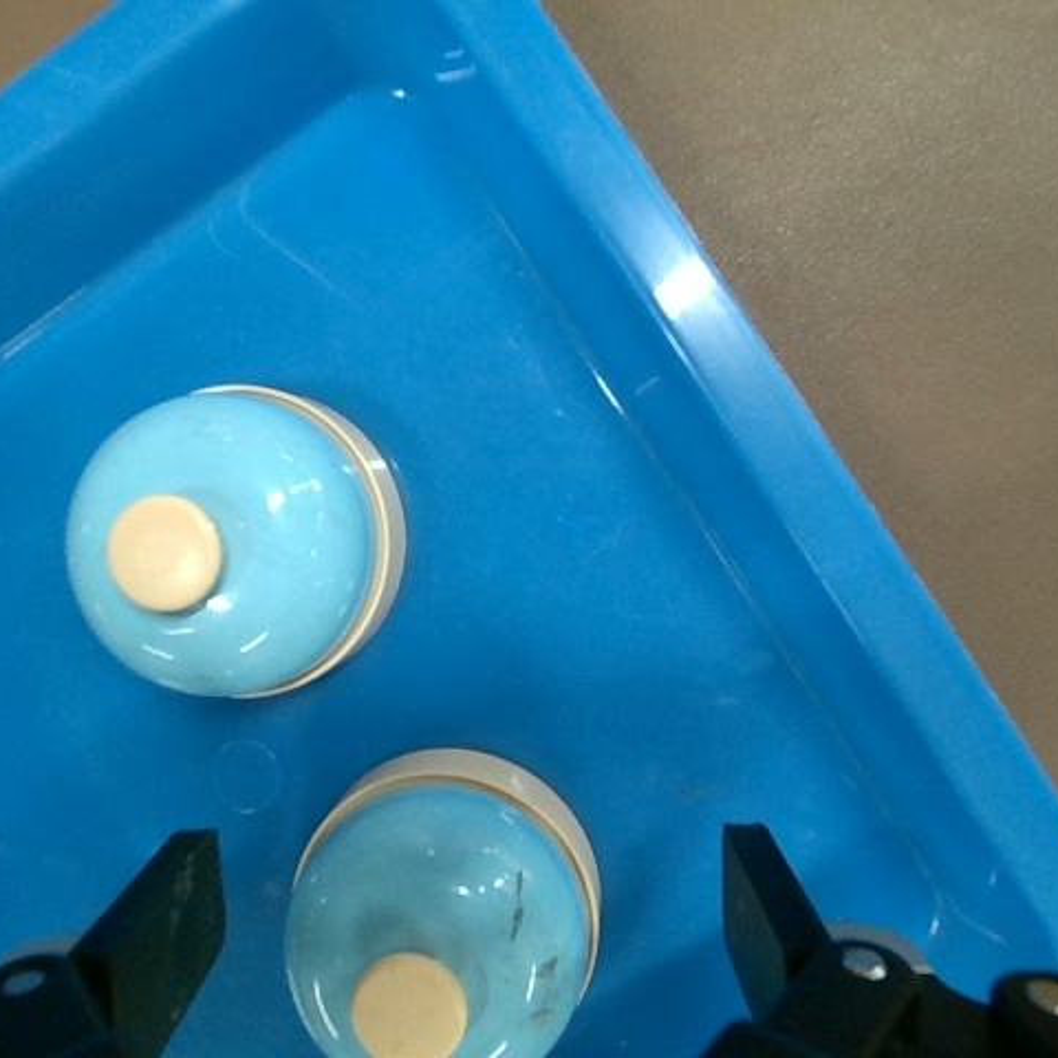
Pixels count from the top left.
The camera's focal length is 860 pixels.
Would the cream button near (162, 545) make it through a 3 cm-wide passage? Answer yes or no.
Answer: Yes
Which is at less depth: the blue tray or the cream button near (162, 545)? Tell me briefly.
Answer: Looks like the cream button.
